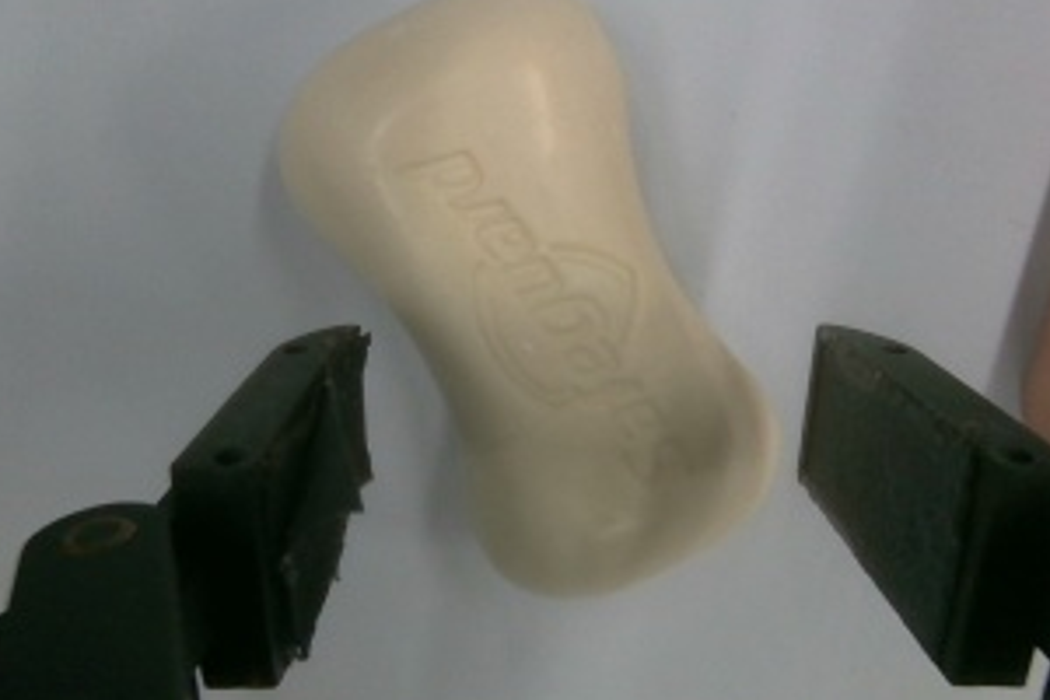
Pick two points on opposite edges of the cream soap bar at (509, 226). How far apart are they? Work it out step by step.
Real span: about 9.3 cm
Edge pixels: (395, 19), (689, 552)
Span in the image = sqrt((689 - 395)^2 + (552 - 19)^2) = 609 px
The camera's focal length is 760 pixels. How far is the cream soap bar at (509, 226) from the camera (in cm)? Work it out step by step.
Distance from the camera = focal length * real span / span in the image = 760 * 9.3 / 609 = 11.6 cm
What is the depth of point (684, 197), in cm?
13.4
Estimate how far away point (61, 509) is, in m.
0.137
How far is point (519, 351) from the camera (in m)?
0.113
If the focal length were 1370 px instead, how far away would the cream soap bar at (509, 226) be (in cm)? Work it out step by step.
Distance from the camera = focal length * real span / span in the image = 1370 * 9.3 / 609 = 20.9 cm
